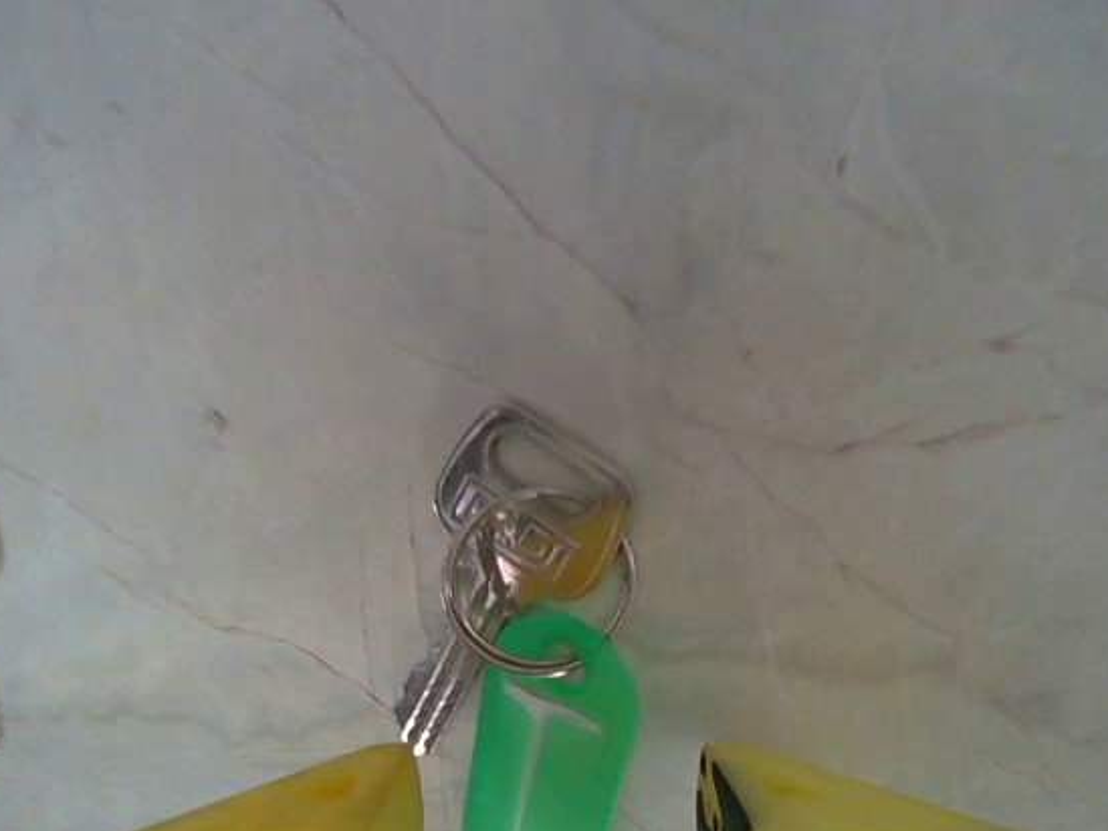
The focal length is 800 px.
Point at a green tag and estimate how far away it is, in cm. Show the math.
Location: (556, 737)
Opposite edges: (472, 761), (620, 791)
Span in pixels = √((620 − 472)² + (791 − 761)²) = 151 px
Physical span ≈ 2.0 cm
Depth = focal length × physical span ÷ span in pixels = 800 × 2.0 ÷ 151 = 10.6 cm
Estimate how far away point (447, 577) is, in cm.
10.7
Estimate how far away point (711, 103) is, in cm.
8.5
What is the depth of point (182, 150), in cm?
10.5
